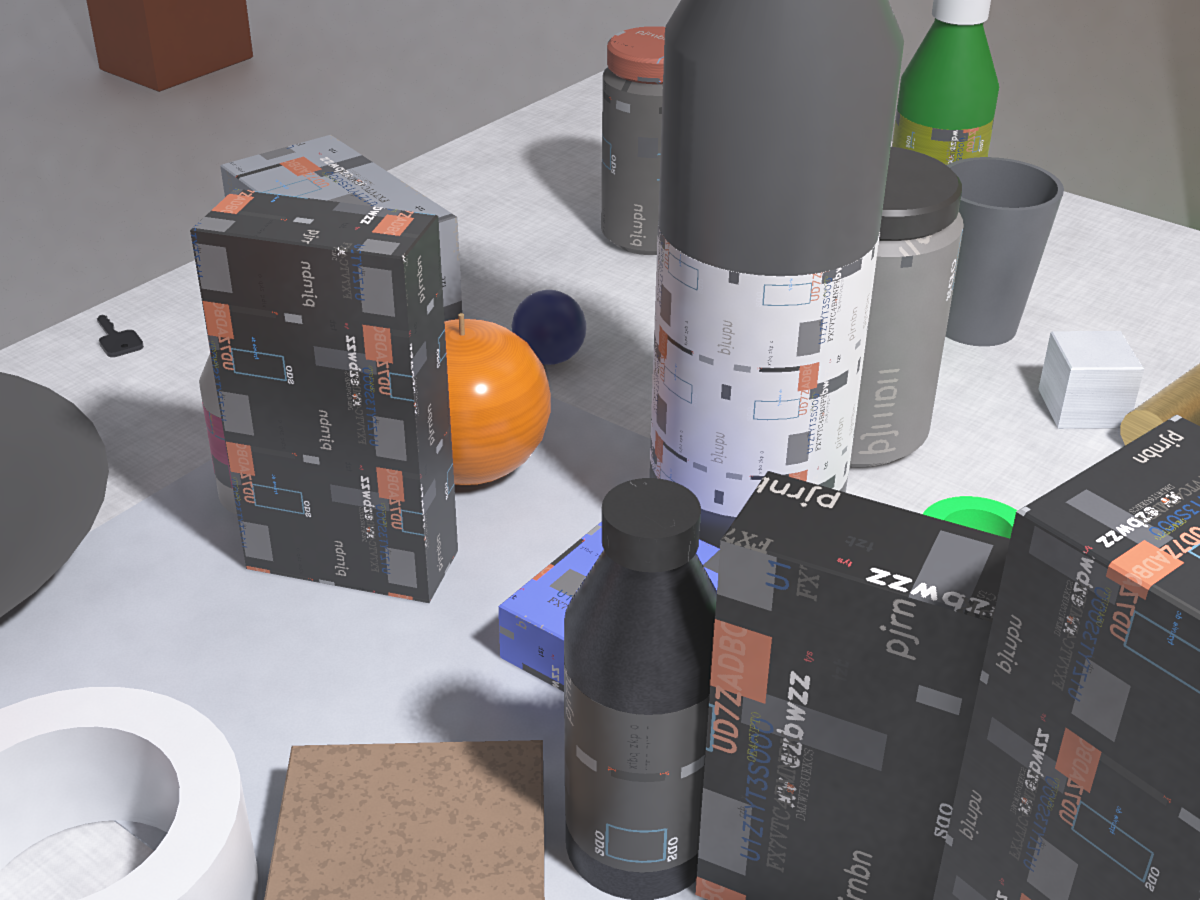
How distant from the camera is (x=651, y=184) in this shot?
872mm

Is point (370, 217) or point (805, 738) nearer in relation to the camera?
point (805, 738)

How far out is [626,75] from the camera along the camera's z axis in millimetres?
843

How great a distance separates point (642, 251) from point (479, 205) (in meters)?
0.125

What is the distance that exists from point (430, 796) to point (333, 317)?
0.182 m

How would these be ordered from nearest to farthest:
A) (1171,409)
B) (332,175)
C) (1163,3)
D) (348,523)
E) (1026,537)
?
(1026,537) < (348,523) < (1171,409) < (332,175) < (1163,3)

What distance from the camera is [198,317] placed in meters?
0.840

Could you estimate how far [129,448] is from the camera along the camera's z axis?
2.413 feet

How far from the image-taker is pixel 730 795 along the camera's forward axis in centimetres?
48.2

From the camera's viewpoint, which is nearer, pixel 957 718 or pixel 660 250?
pixel 957 718

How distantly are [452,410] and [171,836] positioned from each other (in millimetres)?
245

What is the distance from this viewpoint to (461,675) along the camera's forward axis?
60.5cm

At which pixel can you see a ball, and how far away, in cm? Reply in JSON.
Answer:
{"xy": [550, 325], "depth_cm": 77.6}

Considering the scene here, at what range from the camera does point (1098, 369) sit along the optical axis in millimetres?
736

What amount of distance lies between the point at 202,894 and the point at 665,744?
15.2 centimetres

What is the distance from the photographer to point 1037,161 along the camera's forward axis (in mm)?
2632

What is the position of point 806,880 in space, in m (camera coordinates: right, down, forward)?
(0.067, 0.140, 0.487)

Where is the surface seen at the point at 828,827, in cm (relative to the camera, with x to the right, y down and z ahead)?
(7.2, 11.9, 46.9)
